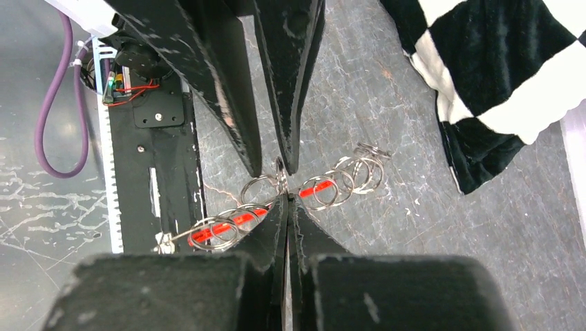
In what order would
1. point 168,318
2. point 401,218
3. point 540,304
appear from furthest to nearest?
point 540,304
point 401,218
point 168,318

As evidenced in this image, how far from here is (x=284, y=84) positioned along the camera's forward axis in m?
0.107

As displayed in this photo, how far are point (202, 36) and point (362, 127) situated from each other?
1.446 ft

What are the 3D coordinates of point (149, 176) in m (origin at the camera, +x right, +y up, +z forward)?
(-0.204, -0.014, 0.429)

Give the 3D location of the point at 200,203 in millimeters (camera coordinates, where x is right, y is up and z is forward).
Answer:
(-136, -55, 443)

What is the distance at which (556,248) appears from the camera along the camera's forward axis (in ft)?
1.863

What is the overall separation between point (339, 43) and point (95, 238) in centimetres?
48.2

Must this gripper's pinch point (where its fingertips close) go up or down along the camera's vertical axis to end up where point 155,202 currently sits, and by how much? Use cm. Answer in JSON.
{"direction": "down", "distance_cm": 3.5}

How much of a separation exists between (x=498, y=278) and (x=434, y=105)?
13.18 inches

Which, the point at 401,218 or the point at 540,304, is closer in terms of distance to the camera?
the point at 401,218

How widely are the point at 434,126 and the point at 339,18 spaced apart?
255 millimetres

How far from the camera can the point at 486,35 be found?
0.401 meters

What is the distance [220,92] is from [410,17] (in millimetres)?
476

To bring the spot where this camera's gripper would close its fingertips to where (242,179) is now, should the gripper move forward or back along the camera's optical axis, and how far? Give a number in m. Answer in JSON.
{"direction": "forward", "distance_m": 0.310}

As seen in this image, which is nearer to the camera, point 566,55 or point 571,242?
point 566,55

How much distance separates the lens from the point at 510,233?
1.803ft

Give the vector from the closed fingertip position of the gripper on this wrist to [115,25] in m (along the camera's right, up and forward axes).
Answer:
(-0.175, 0.158, 0.147)

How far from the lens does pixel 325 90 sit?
0.500 meters

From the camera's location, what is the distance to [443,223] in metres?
0.523

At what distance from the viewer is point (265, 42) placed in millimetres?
94

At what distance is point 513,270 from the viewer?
0.544 m

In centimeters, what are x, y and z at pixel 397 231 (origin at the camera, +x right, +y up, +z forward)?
(17.9, -11.0, 50.3)

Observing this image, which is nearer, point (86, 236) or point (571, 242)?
point (86, 236)

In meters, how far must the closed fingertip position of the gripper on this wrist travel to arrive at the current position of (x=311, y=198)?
0.330

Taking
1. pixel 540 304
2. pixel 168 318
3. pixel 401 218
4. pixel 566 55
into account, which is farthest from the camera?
pixel 540 304

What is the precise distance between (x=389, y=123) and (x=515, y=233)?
1.054 feet

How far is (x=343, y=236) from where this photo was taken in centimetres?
48.3
